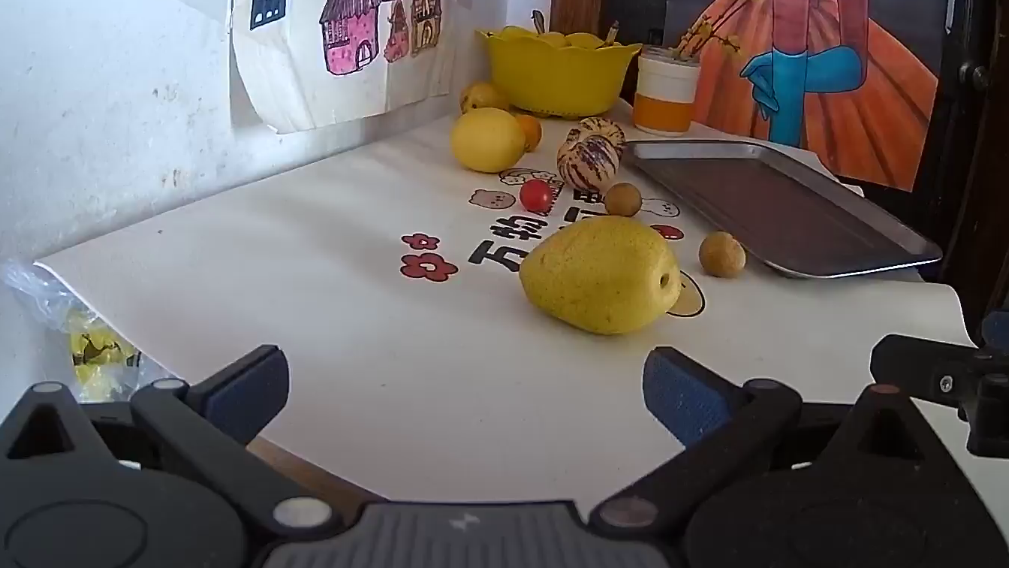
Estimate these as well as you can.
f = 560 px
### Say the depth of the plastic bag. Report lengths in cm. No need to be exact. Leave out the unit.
21

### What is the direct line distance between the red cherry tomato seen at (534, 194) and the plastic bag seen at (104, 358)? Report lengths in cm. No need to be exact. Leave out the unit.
28

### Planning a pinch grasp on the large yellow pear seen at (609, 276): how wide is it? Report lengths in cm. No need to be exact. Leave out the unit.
6

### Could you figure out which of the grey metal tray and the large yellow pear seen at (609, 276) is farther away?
grey metal tray

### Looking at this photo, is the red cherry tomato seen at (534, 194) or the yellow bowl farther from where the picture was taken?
yellow bowl

